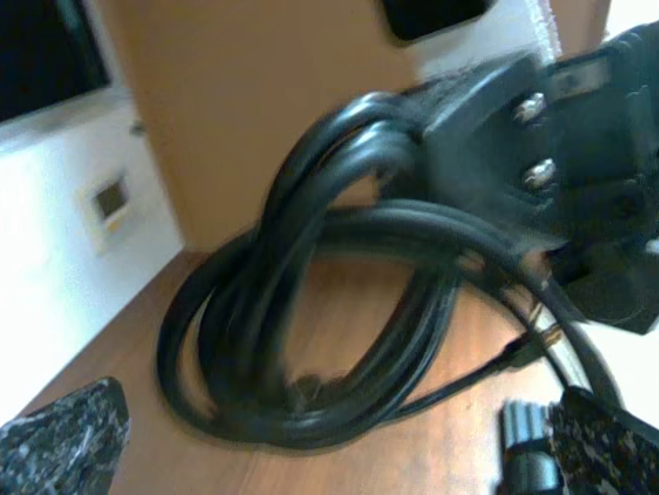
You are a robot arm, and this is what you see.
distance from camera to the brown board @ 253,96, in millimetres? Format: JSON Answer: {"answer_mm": 884}
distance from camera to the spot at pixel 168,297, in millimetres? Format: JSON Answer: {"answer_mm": 970}
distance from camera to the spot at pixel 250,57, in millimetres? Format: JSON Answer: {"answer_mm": 844}
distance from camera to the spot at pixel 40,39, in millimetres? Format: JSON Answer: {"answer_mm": 786}
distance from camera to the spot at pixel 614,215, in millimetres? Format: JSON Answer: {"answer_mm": 149}
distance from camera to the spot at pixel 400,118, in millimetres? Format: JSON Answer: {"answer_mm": 102}
